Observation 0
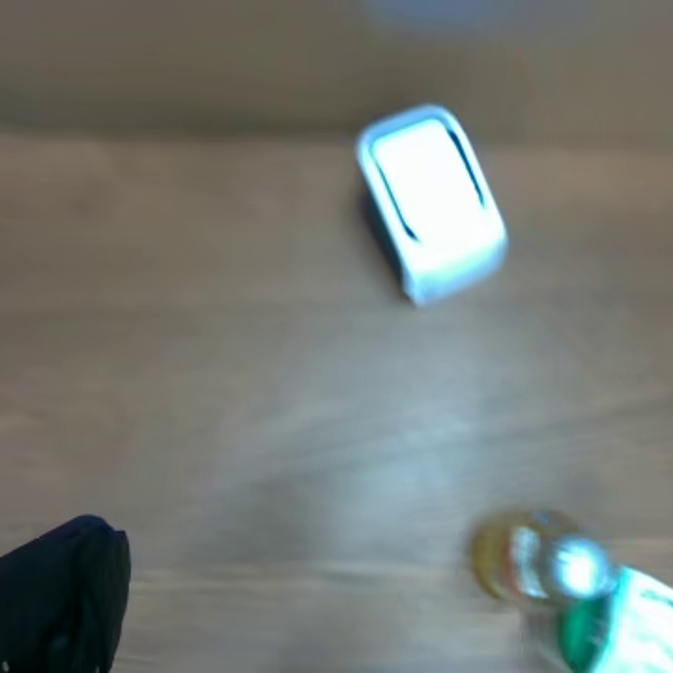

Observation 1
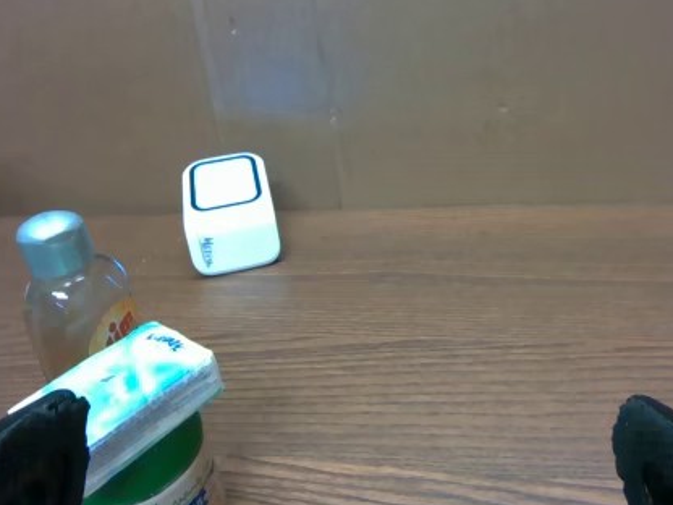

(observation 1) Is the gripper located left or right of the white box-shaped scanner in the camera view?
right

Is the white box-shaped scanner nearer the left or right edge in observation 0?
right

